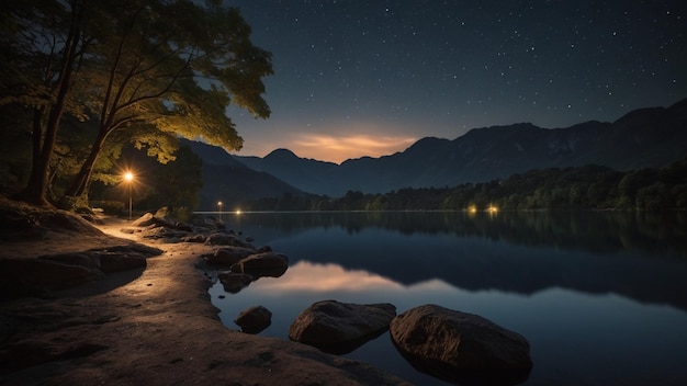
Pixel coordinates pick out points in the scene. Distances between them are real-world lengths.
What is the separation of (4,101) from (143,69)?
6140 mm

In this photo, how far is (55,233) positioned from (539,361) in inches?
656

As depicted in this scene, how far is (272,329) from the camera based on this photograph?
9141mm

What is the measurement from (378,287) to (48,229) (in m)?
14.0

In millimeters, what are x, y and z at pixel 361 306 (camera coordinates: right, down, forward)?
(576, 3612, 10031)

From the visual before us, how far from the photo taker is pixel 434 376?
6.59 m

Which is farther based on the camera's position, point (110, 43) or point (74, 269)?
point (110, 43)

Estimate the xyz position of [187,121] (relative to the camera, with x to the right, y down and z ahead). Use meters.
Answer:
(-8.76, -4.03, 17.67)

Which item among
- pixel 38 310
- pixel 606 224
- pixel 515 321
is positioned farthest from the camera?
pixel 606 224

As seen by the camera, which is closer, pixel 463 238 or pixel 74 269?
pixel 74 269

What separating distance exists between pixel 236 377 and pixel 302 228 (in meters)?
58.0

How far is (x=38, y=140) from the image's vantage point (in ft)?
47.2

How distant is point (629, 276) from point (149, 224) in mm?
34152

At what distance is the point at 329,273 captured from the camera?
19297 mm

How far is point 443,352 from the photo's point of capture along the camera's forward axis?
6.92m

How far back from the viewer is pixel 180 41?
15688 millimetres

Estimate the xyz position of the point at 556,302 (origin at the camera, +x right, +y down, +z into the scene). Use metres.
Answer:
(8.69, 4.44, 12.84)

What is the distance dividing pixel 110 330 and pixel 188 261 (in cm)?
917

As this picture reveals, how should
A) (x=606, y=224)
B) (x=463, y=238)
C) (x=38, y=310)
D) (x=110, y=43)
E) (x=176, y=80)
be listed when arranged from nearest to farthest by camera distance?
(x=38, y=310) → (x=110, y=43) → (x=176, y=80) → (x=463, y=238) → (x=606, y=224)

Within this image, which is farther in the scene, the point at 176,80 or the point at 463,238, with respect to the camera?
the point at 463,238

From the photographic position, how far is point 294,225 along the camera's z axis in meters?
72.8

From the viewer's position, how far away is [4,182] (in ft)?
73.5

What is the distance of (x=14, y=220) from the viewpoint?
36.9 ft
